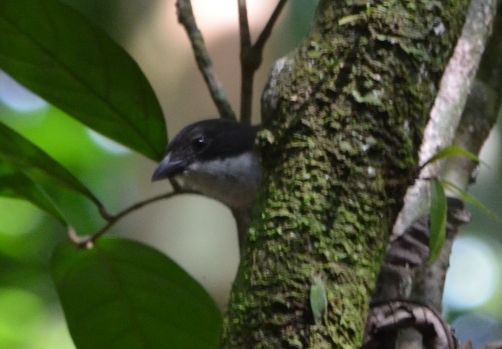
Is the bird at (216,165) nearer the camera than the leaf stem at (118,217) is? Return JSON.
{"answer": false}

Guess how far the spot at pixel (340,232) is from the lens. (Unit: metres) Return JSON.
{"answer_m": 0.254}

Does the spot at pixel (310,65) sit beyond the 0.2m mark from the camera? Return JSON.
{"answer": true}

Can you measure the leaf stem at (118,217) to the spot at pixel (299,259)? (Unit: metres) Return JSON.
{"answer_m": 0.104}

How much more distant from the viewpoint is the spot at pixel (88,98) than the spot at pixel (299,259)? (Unit: metres) Return JSON.
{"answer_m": 0.088}

distance the spot at pixel (310,65) and the bird at (216,165)
(Unit: metres) Return JSON.
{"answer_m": 0.148}

